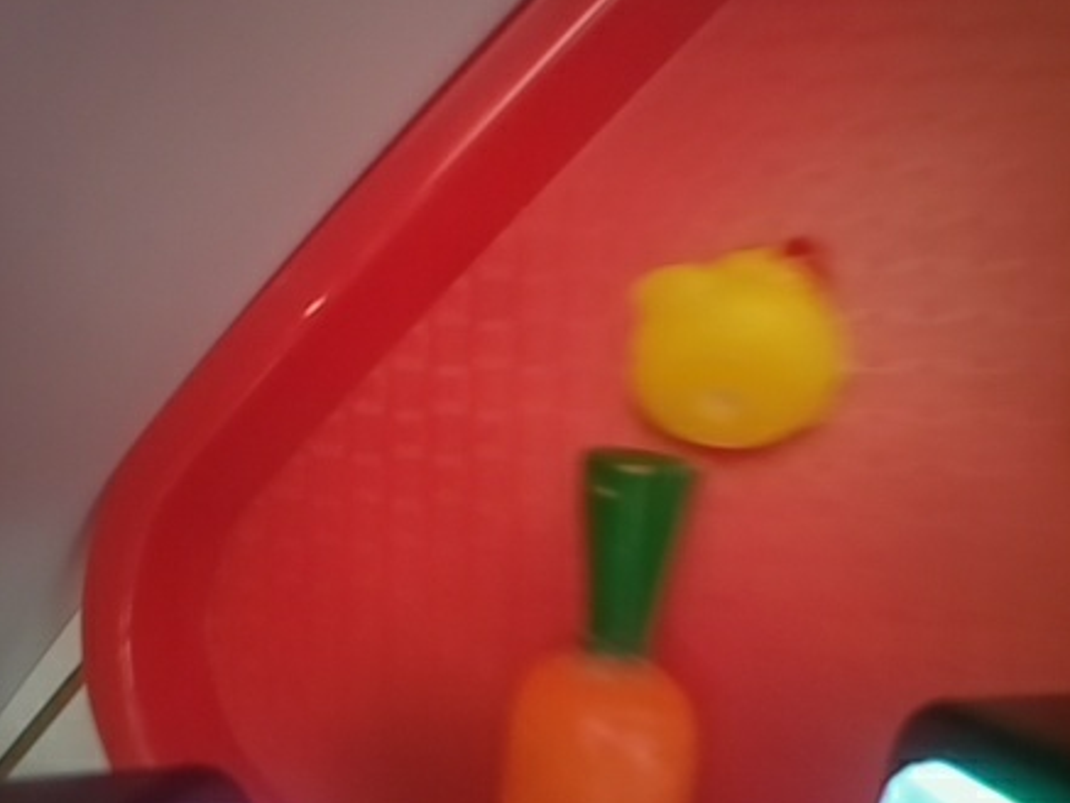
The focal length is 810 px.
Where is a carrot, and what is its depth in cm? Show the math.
Location: (606, 743)
Endpoints: (509, 754), (694, 773)
Size in pixels = √((694 - 509)² + (773 - 754)²) = 186 px
Real size ≈ 3.0 cm
Distance = focal length · real size / size in pixels = 810 · 3.0 / 186 = 13.1 cm
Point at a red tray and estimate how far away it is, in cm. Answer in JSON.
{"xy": [1024, 116], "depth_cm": 12.7}
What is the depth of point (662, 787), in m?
0.125
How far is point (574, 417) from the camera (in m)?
0.143
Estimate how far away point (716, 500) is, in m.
0.137
